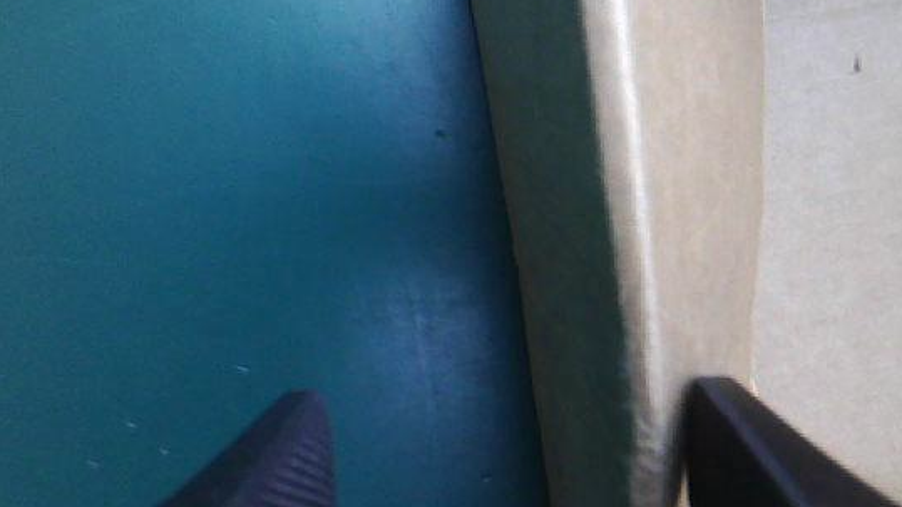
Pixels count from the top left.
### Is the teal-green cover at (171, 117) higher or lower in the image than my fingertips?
The teal-green cover at (171, 117) is higher in the image.

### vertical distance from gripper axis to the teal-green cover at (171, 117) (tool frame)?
Approximately 2.8 centimetres up.

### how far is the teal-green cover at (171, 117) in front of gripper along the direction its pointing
8.4 centimetres from the fingertips.

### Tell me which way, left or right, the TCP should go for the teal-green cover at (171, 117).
Left, that's it.

